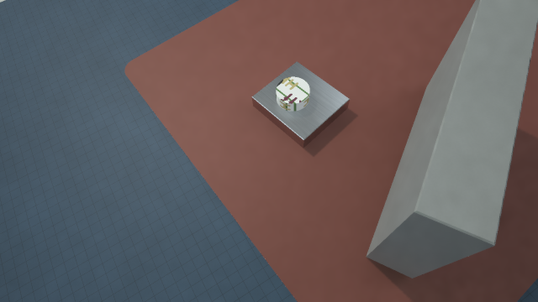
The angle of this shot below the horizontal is 62 deg.
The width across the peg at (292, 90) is 0.030 metres.
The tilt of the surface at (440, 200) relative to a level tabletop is 0 deg.
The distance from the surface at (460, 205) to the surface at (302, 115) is 0.163 metres.
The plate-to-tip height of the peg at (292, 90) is 0.011 metres.
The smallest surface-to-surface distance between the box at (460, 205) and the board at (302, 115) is 0.059 metres.
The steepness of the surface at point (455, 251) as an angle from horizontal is 90 deg.
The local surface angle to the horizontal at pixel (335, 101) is 0 deg.
